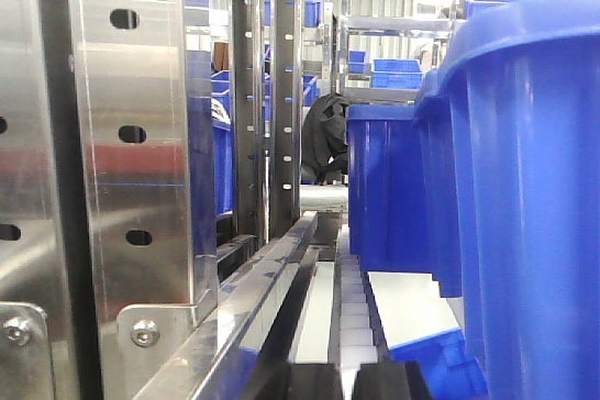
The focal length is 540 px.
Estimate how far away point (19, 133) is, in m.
0.246
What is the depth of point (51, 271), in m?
0.262
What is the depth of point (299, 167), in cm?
100.1
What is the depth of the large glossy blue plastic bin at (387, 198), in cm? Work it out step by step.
Physical span: about 17.1 cm
Edge pixels: (382, 106), (391, 271)
Span in the image = sqrt((391 - 382)^2 + (271 - 106)^2) = 165 px
Depth = focal length * physical span / span in the image = 540 * 17.1 / 165 = 56.0 cm
